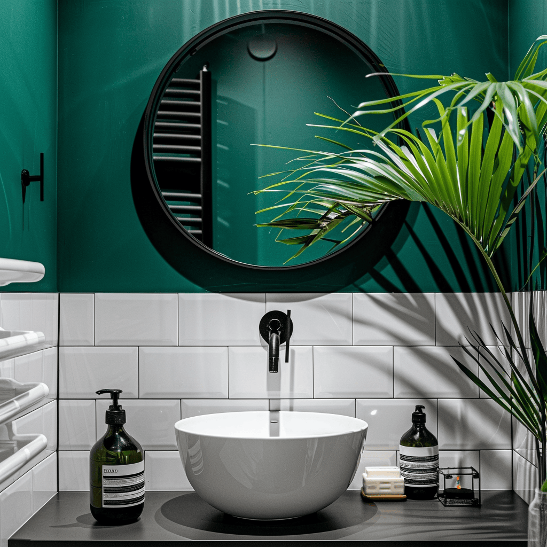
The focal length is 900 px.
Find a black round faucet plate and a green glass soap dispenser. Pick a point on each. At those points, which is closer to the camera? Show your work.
Black round faucet plate: pixel (280, 319), depth ≈ 182.6 cm
Green glass soap dispenser: pixel (116, 470), depth ≈ 159.7 cm
Comparison: 159.7 < 182.6
Answer: green glass soap dispenser
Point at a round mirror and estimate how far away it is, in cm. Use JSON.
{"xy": [247, 113], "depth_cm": 185.7}
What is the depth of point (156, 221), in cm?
184.8
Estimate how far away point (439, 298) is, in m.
1.837
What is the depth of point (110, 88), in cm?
185.5
